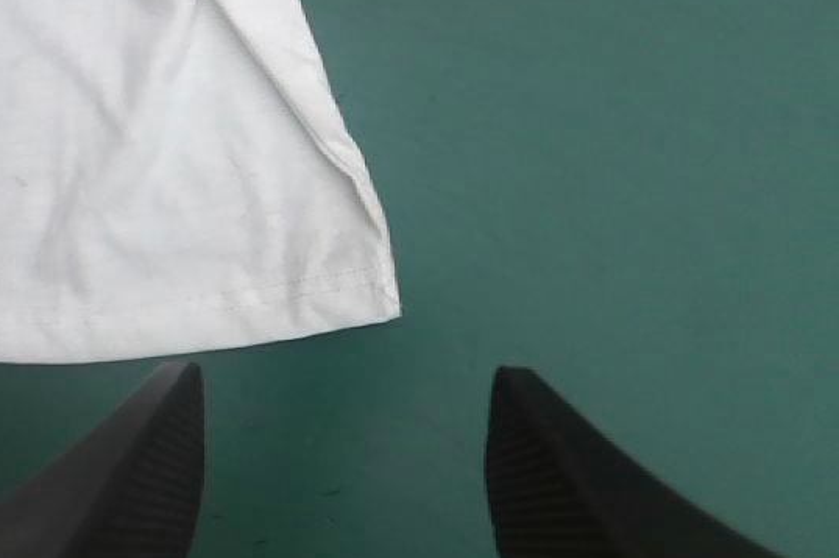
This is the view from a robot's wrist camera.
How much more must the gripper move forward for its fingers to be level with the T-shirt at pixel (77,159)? 180 millimetres
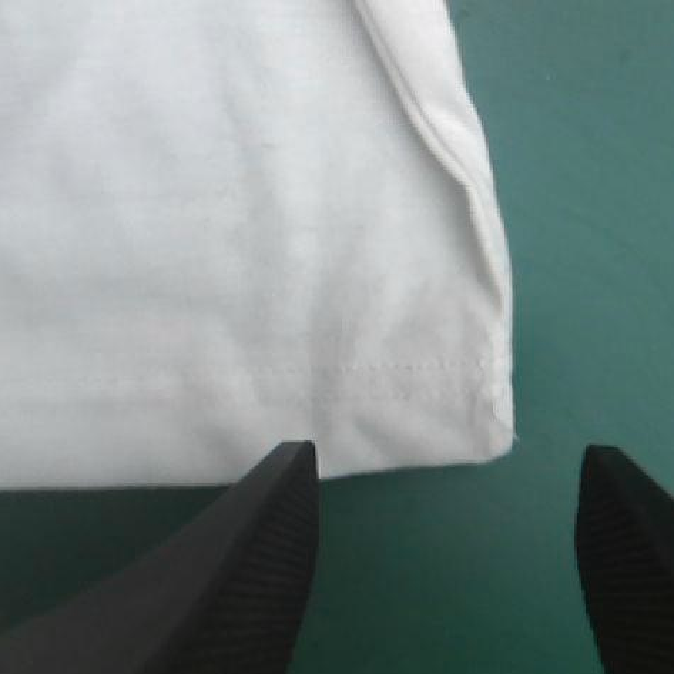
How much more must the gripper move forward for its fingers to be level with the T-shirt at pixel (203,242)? 30 millimetres
